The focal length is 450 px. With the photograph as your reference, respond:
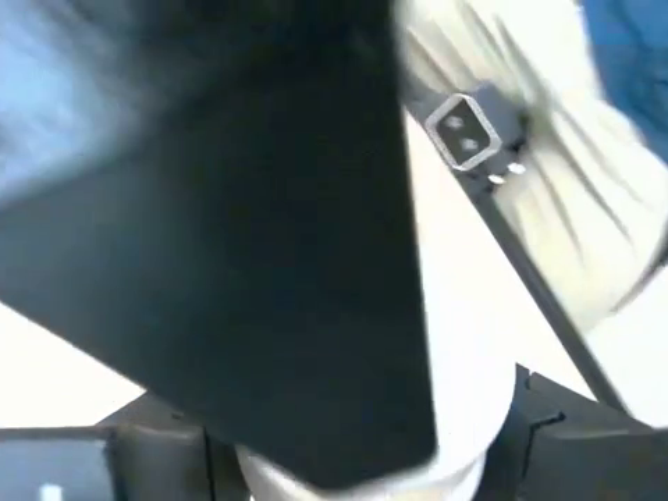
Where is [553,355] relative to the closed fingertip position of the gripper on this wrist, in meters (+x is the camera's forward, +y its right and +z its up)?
(0.231, 0.158, -0.057)

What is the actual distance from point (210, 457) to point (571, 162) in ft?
2.273

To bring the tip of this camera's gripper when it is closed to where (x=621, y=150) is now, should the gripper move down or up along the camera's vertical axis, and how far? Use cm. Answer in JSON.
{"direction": "up", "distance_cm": 15.1}

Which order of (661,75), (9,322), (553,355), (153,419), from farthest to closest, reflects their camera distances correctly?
(661,75), (553,355), (9,322), (153,419)

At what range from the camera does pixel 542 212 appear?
2.140 feet

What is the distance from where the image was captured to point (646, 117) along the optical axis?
619 millimetres

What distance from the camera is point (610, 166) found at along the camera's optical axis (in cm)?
62.3

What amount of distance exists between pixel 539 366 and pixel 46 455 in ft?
1.159

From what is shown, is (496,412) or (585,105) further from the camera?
(585,105)

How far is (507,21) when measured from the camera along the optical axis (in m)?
0.631

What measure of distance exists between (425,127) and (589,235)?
0.401m

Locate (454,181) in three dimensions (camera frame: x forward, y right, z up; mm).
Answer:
(347, 89, 52)

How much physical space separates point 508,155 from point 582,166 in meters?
0.382

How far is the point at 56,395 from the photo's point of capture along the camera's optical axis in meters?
0.235

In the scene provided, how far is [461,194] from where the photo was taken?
1.139 ft

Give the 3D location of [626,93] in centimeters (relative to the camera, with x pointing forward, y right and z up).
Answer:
(62.0, 38.3, 20.6)

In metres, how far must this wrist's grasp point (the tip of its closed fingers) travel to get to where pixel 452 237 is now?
0.244

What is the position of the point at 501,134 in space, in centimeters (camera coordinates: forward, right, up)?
(30.6, 11.0, 7.7)

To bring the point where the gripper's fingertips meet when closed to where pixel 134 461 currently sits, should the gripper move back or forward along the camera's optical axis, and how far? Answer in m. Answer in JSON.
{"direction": "back", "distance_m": 0.072}

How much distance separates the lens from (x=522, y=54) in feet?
2.082

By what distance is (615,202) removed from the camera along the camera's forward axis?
2.039ft

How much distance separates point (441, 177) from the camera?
0.344 m

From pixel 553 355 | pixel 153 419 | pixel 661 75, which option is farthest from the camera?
pixel 661 75

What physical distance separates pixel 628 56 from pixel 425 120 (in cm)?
44.2

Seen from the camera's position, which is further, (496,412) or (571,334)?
(571,334)

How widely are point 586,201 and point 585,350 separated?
34.9cm

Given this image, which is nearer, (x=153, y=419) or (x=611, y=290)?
(x=153, y=419)
